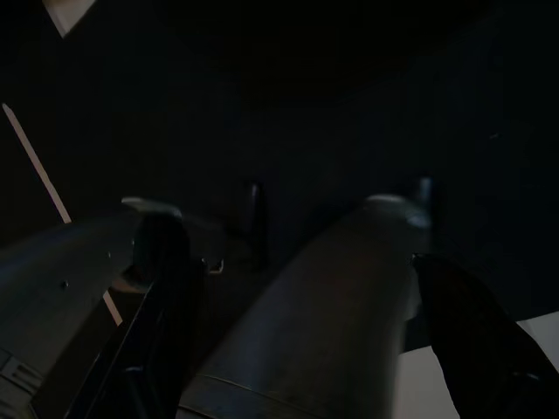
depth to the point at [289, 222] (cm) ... 68.2
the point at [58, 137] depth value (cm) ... 88.7
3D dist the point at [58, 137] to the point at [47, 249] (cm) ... 80.2
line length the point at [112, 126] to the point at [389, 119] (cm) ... 63.9
